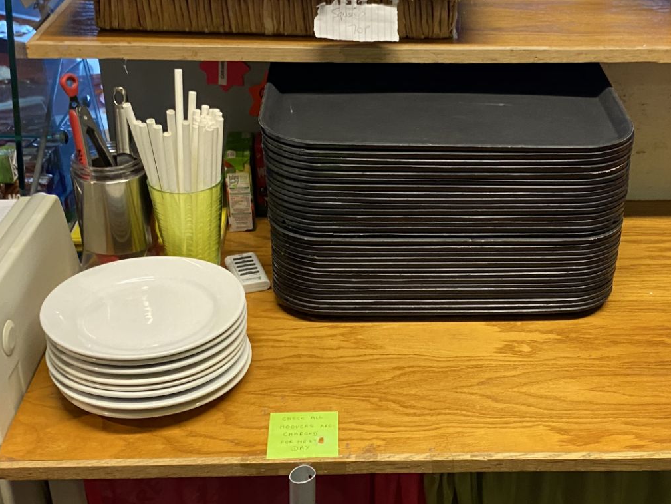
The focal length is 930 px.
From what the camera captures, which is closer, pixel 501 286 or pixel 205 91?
pixel 501 286

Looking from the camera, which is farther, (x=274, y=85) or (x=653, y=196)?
(x=653, y=196)

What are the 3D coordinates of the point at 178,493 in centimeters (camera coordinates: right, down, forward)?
(-21, 32, 124)

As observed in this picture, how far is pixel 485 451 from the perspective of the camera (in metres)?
1.01

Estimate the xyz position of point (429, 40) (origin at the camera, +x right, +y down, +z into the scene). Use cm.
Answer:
(13, -28, 125)

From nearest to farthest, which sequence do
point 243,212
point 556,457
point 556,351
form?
point 556,457 < point 556,351 < point 243,212

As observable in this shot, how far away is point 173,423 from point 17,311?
0.77 ft

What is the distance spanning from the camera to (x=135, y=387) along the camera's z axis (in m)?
1.05

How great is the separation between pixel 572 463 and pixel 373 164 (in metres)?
0.42

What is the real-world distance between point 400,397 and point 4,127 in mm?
723

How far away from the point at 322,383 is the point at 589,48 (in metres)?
0.58

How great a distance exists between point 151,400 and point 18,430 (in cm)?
15

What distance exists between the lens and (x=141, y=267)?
1223 mm

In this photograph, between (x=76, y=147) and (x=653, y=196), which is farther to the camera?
(x=653, y=196)

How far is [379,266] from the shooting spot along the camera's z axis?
1209 mm

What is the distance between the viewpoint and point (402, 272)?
121cm

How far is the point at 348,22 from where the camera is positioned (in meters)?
1.18

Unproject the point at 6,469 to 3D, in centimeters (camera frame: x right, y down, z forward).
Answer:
(-35, 23, 102)

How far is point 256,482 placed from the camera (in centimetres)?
126

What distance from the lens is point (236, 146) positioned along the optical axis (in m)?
1.49

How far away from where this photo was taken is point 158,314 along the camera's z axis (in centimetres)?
114

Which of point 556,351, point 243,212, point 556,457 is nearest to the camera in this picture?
point 556,457

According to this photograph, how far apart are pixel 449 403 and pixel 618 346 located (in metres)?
0.26
